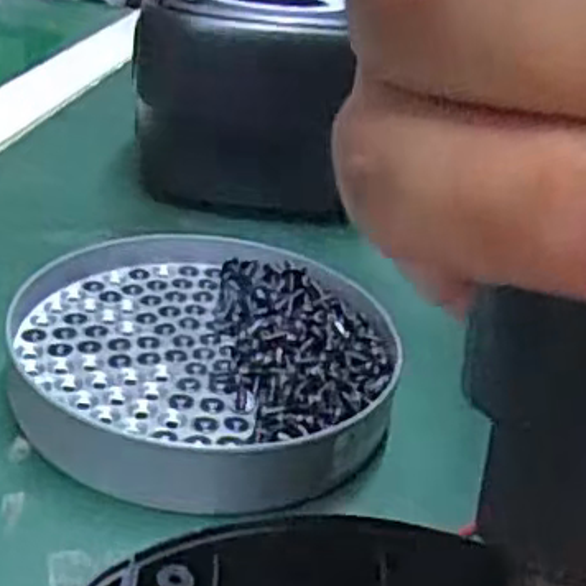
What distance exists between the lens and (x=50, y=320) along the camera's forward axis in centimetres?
28.8

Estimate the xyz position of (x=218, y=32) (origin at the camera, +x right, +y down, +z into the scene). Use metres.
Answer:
(-0.028, -0.099, 0.356)

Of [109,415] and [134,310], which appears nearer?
[109,415]

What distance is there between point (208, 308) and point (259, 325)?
0.077ft

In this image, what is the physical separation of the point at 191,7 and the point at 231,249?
9.9cm

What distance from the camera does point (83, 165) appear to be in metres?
0.418

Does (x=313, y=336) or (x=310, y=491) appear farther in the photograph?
(x=313, y=336)

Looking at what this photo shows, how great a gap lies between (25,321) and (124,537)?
0.273 feet

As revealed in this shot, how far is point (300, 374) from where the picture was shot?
10.45 inches

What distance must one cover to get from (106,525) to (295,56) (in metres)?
0.205

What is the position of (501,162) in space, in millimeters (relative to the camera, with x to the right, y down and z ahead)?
(19, -12, 89)

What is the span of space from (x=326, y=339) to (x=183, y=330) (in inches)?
1.75

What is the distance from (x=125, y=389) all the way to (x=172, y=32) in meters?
0.161

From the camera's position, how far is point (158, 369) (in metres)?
0.275

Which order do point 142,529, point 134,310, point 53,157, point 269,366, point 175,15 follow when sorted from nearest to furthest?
point 142,529, point 269,366, point 134,310, point 175,15, point 53,157

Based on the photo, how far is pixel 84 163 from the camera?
1.378 ft

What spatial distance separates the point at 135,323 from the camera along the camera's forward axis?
0.293 m

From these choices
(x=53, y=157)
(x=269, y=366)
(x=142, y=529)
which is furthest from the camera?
(x=53, y=157)

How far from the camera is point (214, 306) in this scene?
30.7cm

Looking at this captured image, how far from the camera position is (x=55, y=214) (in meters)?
0.383

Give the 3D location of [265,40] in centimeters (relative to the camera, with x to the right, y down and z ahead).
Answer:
(-1.0, -9.6, 35.8)

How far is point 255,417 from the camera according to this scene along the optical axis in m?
0.257

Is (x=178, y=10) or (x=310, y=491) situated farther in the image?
(x=178, y=10)
